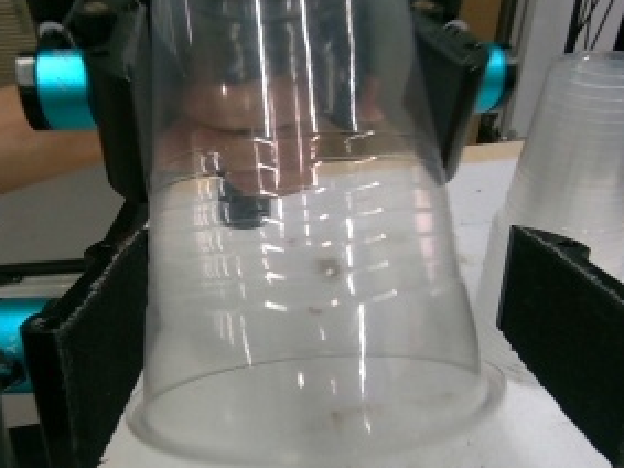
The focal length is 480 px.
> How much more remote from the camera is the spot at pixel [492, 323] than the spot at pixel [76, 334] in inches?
9.1
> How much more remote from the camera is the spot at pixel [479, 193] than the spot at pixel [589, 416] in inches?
17.1
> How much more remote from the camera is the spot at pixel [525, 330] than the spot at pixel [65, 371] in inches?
1.2
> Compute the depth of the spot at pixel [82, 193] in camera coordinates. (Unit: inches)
82.4
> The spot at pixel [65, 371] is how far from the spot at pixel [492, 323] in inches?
10.9
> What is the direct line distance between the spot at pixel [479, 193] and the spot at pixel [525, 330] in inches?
17.4
